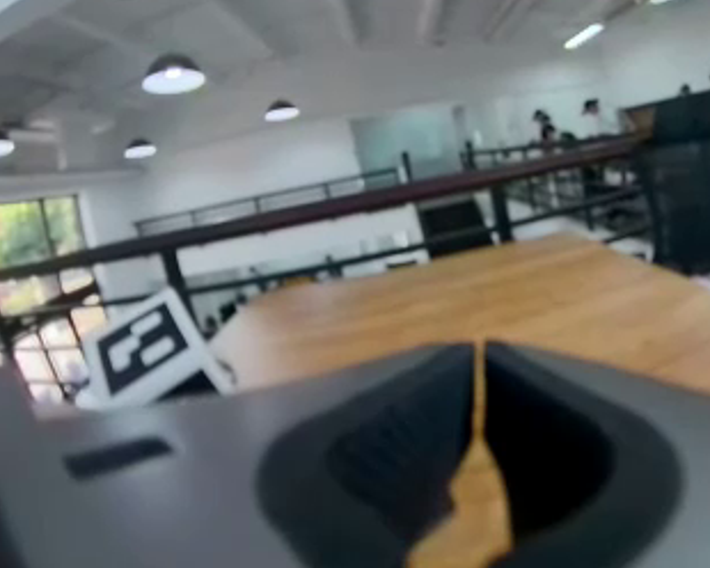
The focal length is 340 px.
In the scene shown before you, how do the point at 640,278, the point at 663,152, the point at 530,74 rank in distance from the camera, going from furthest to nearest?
the point at 530,74 → the point at 663,152 → the point at 640,278

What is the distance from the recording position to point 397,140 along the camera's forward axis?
589.3 centimetres

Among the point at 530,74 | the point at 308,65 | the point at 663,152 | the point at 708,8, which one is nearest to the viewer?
the point at 663,152

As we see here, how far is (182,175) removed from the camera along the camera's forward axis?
6.511 metres

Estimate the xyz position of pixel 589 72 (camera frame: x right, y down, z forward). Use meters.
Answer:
(3.934, -3.566, 4.197)

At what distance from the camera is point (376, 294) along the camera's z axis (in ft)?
2.980

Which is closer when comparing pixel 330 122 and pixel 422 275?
pixel 422 275

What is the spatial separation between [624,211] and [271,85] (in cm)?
605.4

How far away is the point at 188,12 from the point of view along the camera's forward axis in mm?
3821

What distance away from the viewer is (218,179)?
644.7 centimetres

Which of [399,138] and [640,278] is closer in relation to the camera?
[640,278]

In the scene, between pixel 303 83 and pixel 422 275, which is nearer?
pixel 422 275

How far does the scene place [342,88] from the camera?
5.647 metres

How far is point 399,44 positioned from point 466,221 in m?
3.479

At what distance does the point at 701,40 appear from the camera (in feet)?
7.412

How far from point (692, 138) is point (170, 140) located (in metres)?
7.613

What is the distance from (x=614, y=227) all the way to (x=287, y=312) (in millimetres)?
2990

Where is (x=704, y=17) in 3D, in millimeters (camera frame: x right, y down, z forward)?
(4607, -3439, 2066)

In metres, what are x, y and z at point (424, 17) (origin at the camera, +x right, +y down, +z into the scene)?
(0.893, -4.410, 4.585)

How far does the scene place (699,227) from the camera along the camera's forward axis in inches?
31.04

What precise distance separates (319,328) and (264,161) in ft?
20.077

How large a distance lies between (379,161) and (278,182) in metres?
1.892

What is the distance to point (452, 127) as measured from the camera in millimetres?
5571
